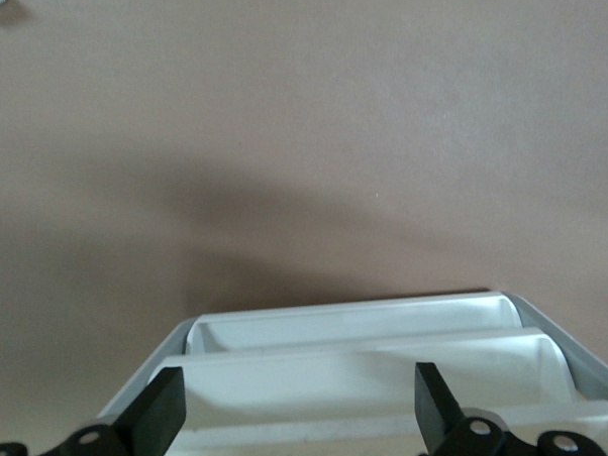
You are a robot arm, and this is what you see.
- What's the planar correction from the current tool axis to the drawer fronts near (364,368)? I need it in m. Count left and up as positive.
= -0.034, -0.035
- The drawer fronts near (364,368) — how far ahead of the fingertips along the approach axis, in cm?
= 7.9
